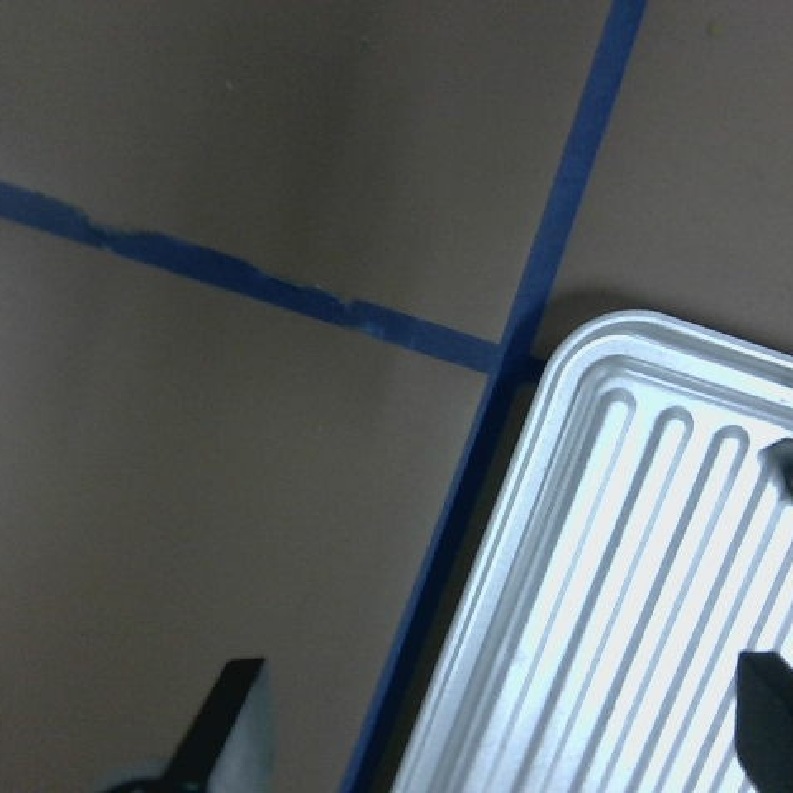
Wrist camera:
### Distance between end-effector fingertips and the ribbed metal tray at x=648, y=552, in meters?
0.110

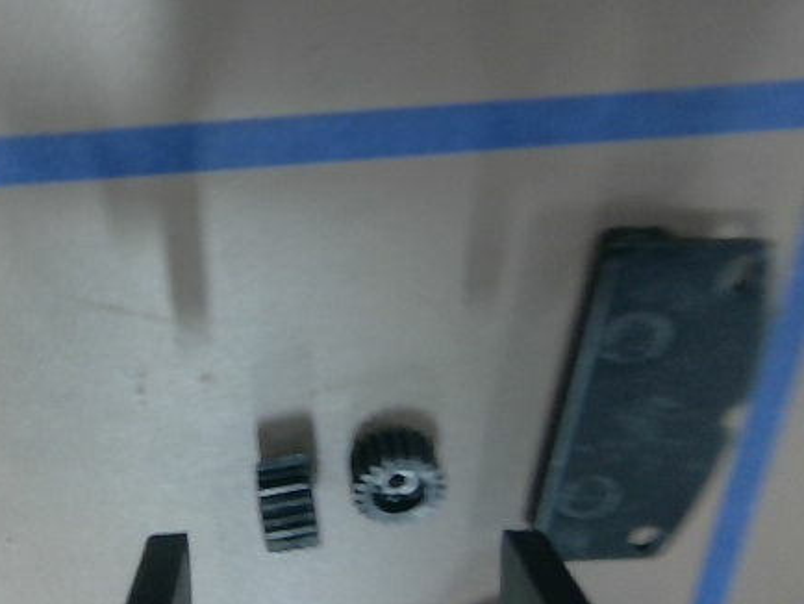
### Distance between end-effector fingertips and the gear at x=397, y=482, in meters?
0.047

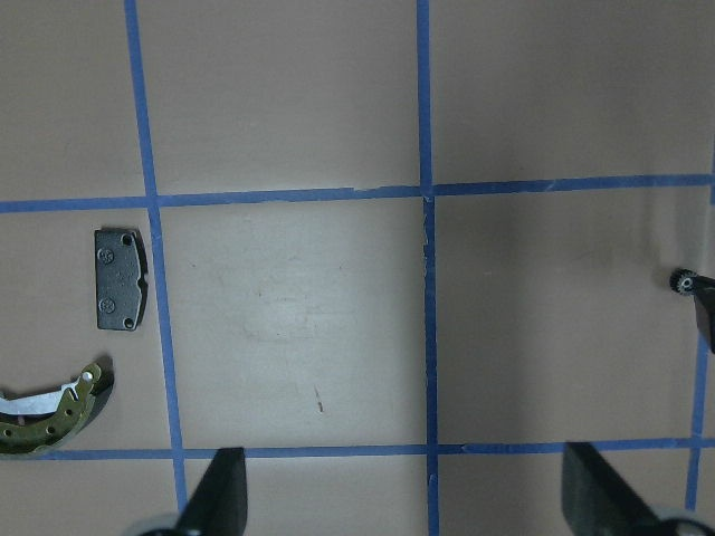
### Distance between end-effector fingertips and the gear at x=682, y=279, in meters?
0.391

